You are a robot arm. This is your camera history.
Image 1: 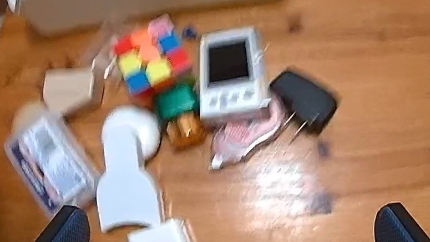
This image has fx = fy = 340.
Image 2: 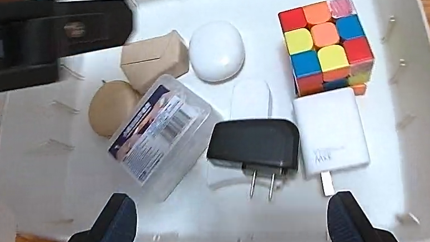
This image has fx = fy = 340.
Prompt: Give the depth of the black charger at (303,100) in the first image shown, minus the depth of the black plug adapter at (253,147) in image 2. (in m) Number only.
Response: 0.066

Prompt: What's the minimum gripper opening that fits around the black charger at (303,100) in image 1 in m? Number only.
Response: 0.039

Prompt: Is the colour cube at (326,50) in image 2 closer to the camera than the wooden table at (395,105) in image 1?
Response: yes

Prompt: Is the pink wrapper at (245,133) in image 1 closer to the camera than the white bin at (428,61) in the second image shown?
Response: no

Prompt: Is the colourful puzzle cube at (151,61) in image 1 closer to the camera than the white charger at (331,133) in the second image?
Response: no

